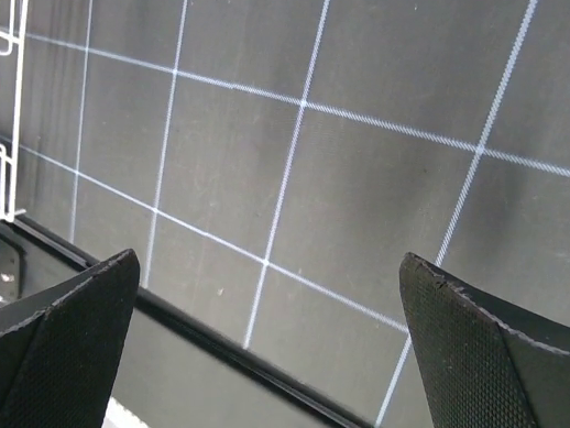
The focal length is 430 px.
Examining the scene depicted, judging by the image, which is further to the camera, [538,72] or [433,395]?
[538,72]

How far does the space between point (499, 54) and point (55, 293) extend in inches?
8.38

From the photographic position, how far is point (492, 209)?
0.220 meters

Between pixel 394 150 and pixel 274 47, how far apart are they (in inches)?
3.93

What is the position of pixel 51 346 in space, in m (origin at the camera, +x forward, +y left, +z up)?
(0.092, 0.051, -0.029)

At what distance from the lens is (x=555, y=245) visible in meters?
0.208

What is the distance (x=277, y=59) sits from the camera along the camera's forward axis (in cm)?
26.8

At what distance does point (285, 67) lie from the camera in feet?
0.874

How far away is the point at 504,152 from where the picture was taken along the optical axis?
213 mm

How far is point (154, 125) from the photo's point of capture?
33.0 cm

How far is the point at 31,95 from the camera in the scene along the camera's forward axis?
40.8 centimetres

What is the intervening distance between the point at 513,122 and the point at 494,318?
0.488 feet

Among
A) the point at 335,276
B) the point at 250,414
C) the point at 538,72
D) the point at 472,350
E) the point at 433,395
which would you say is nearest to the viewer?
the point at 472,350

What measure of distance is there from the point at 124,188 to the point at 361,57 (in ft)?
0.733

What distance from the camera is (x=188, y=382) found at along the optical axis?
1.150 ft

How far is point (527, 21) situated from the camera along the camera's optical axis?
20.0 cm

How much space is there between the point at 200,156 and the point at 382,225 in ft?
0.462

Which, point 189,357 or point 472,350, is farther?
point 189,357

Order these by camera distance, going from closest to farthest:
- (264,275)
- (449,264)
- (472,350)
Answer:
(472,350), (449,264), (264,275)

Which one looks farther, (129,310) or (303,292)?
(303,292)

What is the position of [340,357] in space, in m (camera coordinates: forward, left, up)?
(0.278, -0.036, -0.092)

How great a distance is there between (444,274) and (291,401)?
0.213 metres

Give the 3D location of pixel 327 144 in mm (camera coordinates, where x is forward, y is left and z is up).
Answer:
(260, -25, 42)
